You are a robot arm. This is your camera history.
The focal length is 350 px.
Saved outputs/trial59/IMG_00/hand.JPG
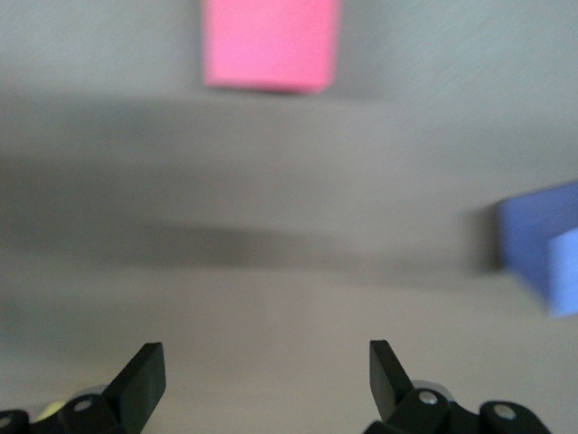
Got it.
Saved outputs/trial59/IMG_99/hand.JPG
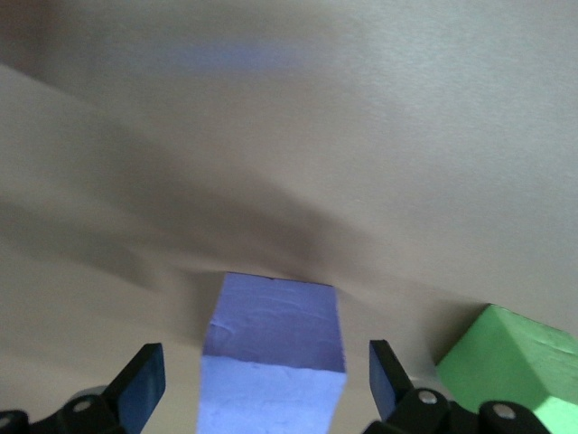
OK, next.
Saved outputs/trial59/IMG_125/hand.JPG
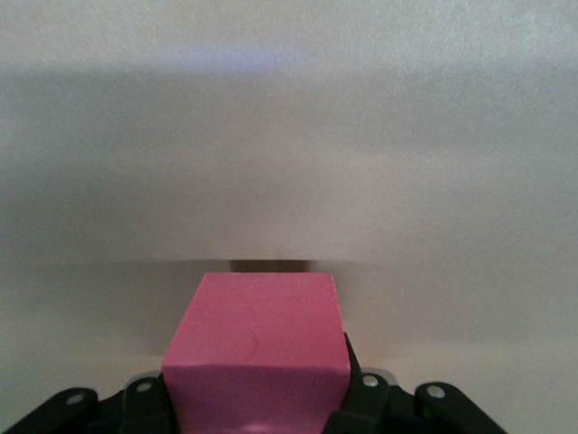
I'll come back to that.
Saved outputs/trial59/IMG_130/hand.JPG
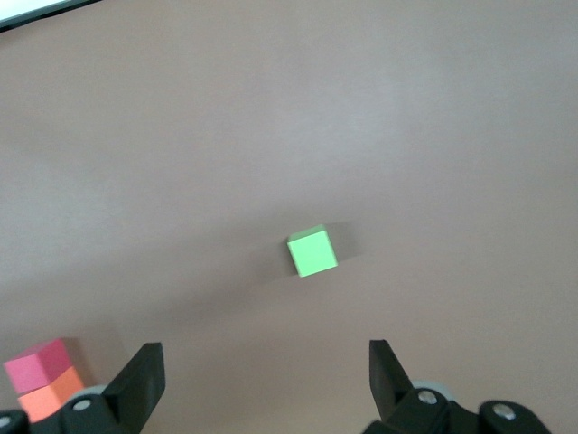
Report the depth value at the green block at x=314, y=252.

~546 mm.

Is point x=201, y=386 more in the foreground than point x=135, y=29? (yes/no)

No.

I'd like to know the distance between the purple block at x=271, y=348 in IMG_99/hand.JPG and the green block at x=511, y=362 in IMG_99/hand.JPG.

~118 mm.

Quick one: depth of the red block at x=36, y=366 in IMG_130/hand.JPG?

~588 mm.

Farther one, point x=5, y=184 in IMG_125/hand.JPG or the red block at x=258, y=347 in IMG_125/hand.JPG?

Point x=5, y=184 in IMG_125/hand.JPG.

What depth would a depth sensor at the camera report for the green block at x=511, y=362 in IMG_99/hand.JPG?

~167 mm.

